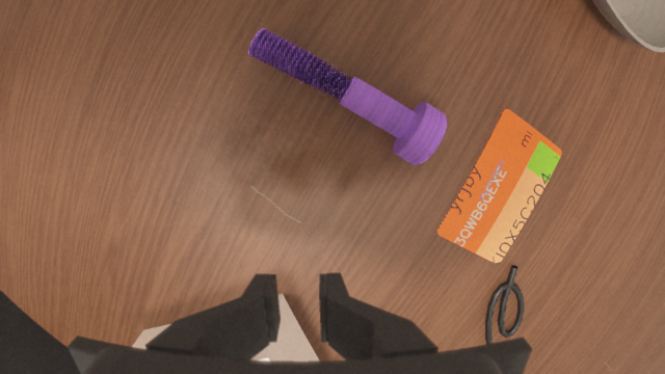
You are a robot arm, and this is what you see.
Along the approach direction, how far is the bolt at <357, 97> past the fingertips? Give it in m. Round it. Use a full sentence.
Ignoring sideways offset, the bolt at <357, 97> is ahead of the fingertips along the gripper's pointing direction by 0.06 m.
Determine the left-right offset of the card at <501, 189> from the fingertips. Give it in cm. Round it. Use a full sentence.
With respect to the gripper tips, the lateral displacement of the card at <501, 189> is 12 cm to the right.
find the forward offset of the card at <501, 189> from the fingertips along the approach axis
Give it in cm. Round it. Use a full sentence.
Ignoring sideways offset, the card at <501, 189> is ahead of the fingertips along the gripper's pointing direction by 8 cm.
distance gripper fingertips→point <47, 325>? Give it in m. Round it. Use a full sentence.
From the end effector fingertips to point <47, 325> it is 0.29 m.
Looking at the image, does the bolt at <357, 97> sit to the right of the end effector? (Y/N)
Y.
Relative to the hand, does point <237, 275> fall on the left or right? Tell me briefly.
Relative to my fingers, point <237, 275> is on my left.
